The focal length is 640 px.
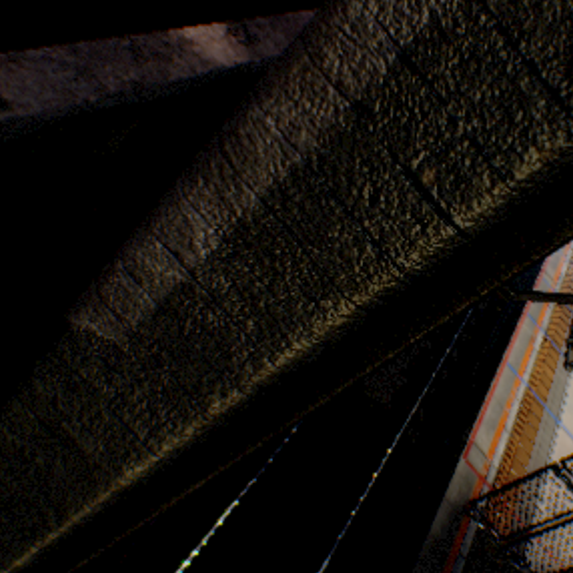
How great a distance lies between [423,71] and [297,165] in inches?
34.6

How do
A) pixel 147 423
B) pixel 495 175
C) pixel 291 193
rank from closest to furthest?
pixel 495 175 → pixel 291 193 → pixel 147 423

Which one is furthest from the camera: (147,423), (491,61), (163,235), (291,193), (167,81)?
(147,423)

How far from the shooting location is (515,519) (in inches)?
560

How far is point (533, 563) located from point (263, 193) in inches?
528

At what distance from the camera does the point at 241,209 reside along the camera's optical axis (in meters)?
3.79

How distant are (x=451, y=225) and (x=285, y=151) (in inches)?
38.4

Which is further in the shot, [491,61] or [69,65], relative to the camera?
[69,65]

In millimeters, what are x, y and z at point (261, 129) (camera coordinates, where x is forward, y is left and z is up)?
(3483, 113, 836)

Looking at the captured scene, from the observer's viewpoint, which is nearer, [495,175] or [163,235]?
[495,175]

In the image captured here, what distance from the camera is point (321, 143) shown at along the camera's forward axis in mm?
3332

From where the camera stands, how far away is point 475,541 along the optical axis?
1313cm

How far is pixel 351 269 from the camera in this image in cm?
358

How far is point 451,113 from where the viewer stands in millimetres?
2902

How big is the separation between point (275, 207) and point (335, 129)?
24.2 inches

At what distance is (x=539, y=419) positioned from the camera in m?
17.0

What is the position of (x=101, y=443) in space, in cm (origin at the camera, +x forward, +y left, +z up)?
(553, 141, -124)

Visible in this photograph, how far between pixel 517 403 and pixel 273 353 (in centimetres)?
1437

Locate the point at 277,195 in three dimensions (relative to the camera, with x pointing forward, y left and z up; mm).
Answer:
(3617, 30, 507)

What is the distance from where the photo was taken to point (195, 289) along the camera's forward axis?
4252 millimetres

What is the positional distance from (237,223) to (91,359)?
190 cm

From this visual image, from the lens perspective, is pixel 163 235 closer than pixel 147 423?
Yes

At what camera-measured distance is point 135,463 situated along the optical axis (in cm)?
544
